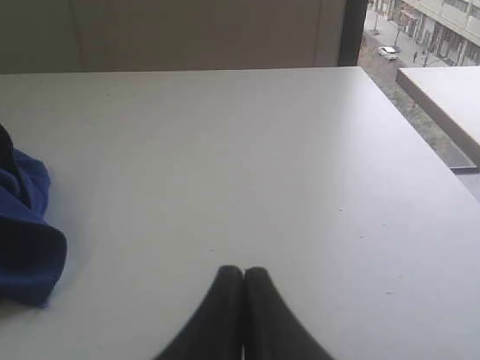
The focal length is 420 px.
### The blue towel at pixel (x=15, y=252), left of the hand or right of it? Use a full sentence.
Horizontally, the blue towel is offset from the gripper to the left.

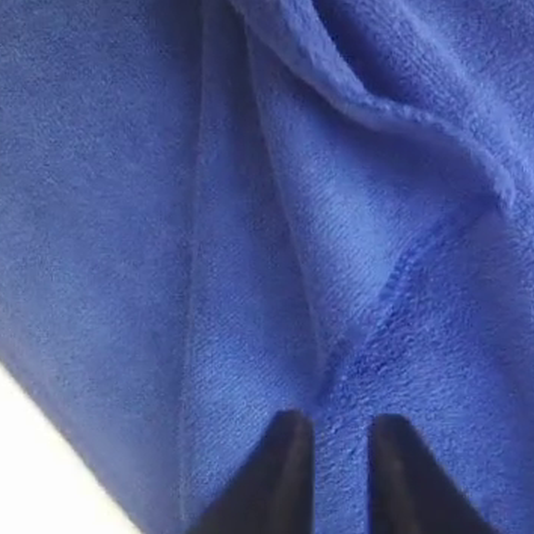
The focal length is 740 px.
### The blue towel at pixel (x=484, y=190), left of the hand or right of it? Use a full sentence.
Horizontally, the blue towel is offset from the gripper to the right.

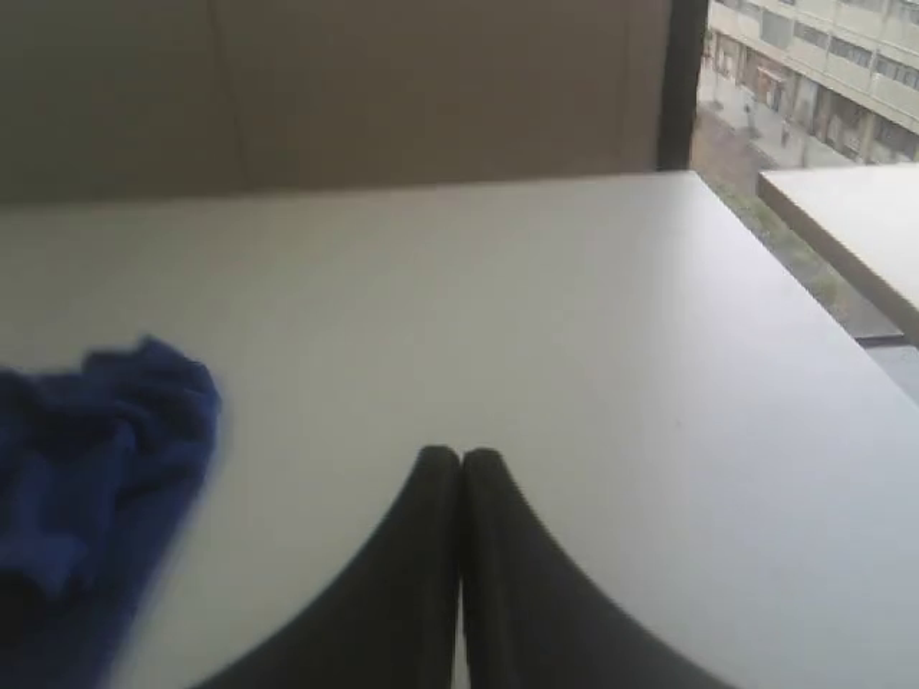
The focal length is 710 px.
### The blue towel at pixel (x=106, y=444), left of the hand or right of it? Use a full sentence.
Horizontally, the blue towel is offset from the gripper to the left.

